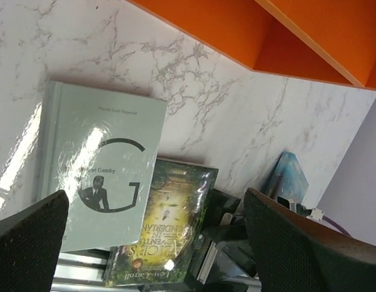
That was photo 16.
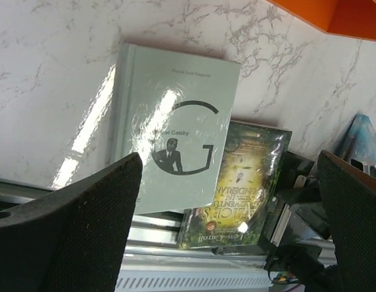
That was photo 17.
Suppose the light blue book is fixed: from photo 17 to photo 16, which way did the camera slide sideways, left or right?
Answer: right
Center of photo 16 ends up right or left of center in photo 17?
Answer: right
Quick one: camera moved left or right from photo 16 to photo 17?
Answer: left
